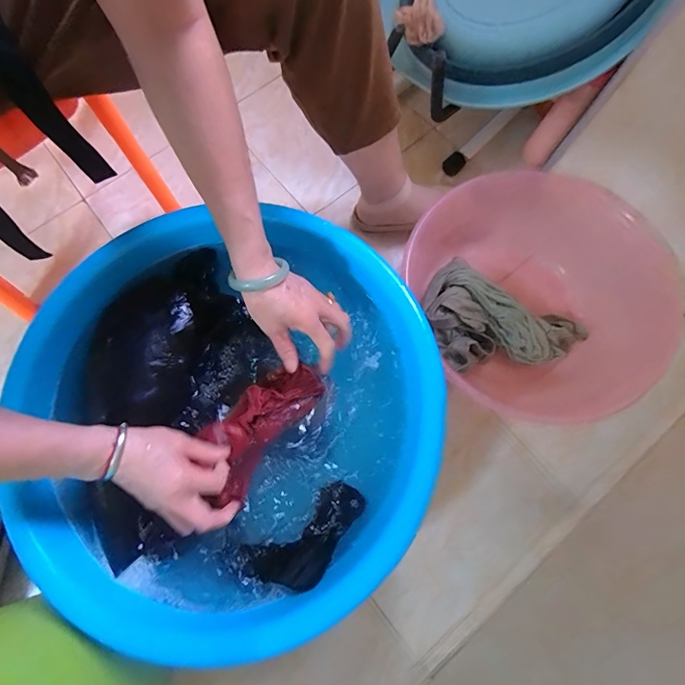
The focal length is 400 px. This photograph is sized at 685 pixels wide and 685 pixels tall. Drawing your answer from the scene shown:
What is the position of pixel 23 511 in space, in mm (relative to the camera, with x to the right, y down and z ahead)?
(-339, 178, 417)

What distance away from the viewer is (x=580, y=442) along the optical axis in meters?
0.654

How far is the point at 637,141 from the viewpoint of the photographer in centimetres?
54.3

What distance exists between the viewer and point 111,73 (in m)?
0.385

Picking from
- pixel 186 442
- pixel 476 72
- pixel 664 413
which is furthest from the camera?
pixel 664 413

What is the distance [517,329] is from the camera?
0.596 metres

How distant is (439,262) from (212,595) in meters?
0.556

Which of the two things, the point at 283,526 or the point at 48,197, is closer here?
the point at 283,526

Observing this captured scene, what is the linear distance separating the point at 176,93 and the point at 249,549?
45.4 centimetres

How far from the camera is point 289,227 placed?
505 mm

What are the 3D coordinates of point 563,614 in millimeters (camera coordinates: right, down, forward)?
(247, 303, 485)

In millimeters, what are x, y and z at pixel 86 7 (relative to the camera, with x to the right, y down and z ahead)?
(-237, -310, 338)

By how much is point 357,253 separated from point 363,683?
0.529 metres

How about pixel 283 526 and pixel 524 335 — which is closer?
pixel 283 526

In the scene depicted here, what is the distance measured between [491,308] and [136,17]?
526mm

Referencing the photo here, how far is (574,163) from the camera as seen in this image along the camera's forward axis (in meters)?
0.647

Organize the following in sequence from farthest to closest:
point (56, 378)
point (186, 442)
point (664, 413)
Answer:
point (664, 413) > point (56, 378) > point (186, 442)

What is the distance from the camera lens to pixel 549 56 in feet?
1.728

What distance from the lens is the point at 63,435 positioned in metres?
0.359

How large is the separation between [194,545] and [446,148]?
753mm

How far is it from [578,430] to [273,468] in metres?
0.492

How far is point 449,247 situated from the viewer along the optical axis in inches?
26.26
